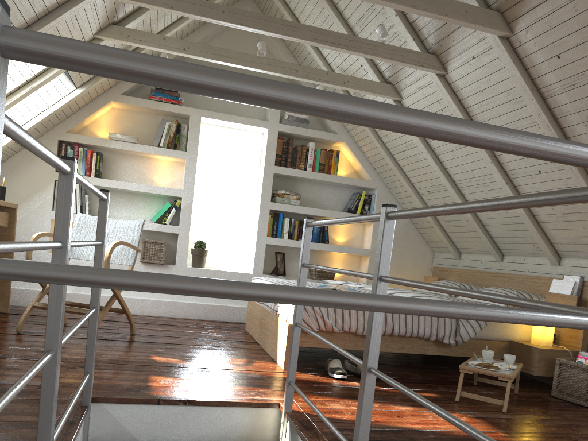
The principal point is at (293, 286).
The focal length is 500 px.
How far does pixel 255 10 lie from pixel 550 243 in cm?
316

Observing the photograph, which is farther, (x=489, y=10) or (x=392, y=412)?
(x=489, y=10)

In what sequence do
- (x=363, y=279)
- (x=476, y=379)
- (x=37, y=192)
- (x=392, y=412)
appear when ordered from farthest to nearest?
(x=363, y=279)
(x=37, y=192)
(x=476, y=379)
(x=392, y=412)

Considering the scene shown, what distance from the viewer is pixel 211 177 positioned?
4.84 metres

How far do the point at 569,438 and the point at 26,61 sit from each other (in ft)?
8.08

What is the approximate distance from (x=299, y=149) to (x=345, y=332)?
2326 millimetres

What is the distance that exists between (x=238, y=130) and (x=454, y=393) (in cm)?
313

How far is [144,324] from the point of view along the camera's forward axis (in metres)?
3.93

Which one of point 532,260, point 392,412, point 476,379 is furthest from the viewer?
point 532,260

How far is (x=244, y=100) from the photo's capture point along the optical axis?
42 centimetres

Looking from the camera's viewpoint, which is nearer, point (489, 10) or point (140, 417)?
point (140, 417)

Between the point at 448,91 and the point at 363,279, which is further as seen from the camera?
the point at 363,279

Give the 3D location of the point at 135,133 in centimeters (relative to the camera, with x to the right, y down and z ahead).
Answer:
(-141, -136, 449)

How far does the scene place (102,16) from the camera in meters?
2.99

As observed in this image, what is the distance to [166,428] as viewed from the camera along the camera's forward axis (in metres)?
2.14

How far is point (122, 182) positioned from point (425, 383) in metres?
2.99

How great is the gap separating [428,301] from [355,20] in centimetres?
353

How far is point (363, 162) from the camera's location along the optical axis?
15.9 ft

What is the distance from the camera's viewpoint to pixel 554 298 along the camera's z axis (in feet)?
10.7

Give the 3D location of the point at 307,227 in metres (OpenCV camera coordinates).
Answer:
(0.06, -0.24, 2.09)

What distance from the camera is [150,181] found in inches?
179

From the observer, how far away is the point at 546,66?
8.17ft

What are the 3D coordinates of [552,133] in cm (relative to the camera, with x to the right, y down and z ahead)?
(139, -82, 271)
